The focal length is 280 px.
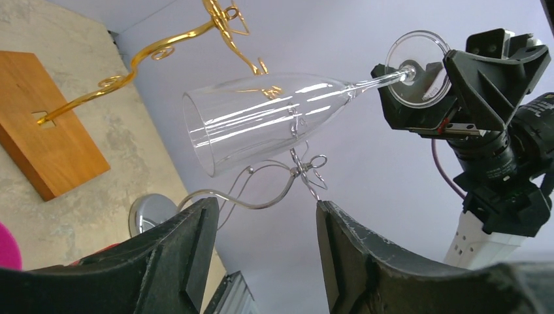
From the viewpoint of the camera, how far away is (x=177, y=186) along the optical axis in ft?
2.33

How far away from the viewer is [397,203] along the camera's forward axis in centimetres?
71.6

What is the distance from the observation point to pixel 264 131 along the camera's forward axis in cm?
16.9

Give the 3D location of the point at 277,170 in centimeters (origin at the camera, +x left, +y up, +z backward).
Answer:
(1.1, -2.9, -75.4)

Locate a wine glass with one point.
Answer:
(261, 118)

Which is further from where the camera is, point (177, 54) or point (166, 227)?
point (177, 54)

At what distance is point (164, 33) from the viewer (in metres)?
0.75

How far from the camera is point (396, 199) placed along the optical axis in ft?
2.35

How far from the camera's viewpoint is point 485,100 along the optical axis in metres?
0.24

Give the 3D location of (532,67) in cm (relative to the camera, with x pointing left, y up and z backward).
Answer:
(-23.0, 8.4, -25.4)

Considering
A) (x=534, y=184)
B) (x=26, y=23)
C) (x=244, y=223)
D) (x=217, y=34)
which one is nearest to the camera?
(x=534, y=184)

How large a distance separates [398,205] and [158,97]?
70.1 centimetres

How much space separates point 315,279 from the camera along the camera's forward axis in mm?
782

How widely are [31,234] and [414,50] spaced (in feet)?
1.59

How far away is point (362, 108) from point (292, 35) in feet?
0.82

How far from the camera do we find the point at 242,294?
775mm

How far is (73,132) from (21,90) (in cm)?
8.3

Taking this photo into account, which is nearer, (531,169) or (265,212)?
(531,169)
